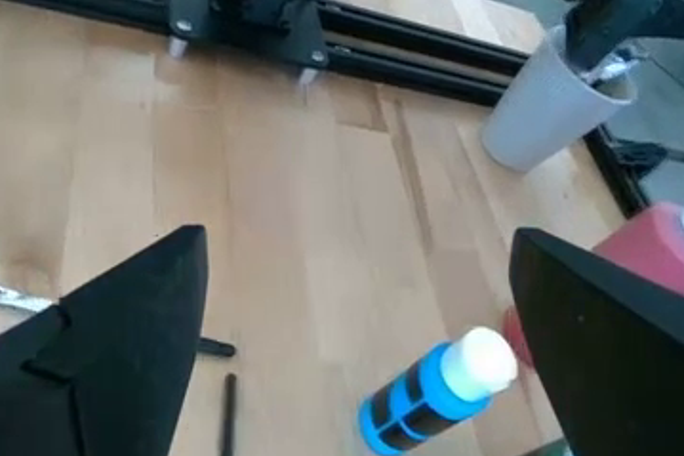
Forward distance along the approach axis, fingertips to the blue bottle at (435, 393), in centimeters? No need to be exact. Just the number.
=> 13
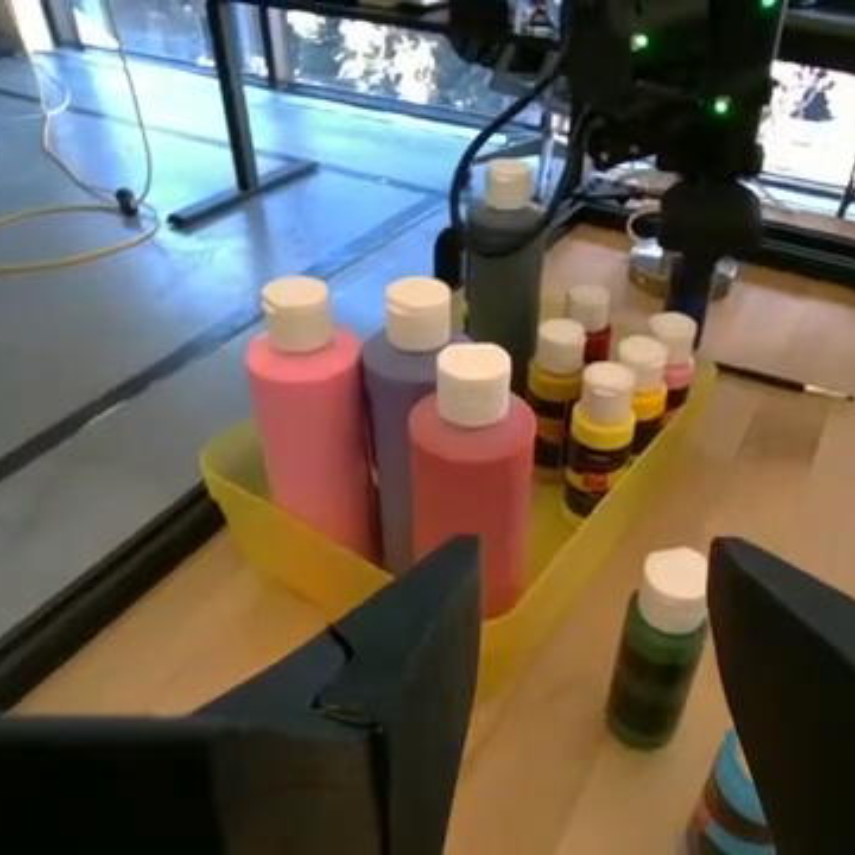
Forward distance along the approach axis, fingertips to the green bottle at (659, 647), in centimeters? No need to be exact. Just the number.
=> 16
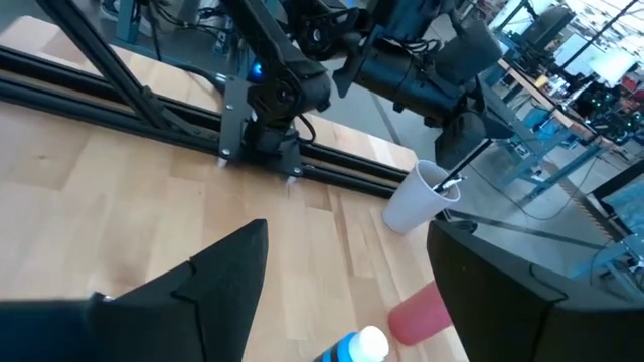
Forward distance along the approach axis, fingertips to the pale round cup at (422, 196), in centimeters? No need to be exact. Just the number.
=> 35
